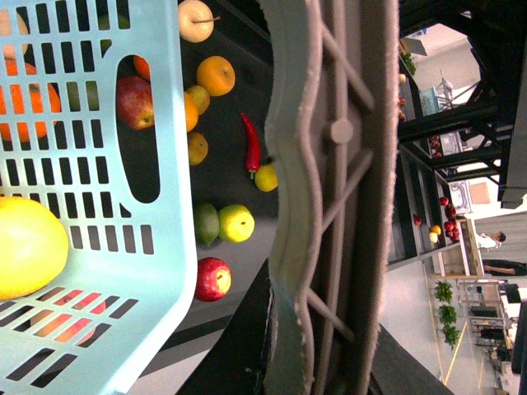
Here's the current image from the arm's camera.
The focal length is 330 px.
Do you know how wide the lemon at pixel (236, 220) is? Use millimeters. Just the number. 73
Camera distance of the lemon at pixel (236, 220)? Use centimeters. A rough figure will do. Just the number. 63
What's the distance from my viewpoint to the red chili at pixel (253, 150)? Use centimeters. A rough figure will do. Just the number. 78
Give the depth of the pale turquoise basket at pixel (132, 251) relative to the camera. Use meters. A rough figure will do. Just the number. 0.27
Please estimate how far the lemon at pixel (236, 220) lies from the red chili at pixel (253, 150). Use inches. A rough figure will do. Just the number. 9
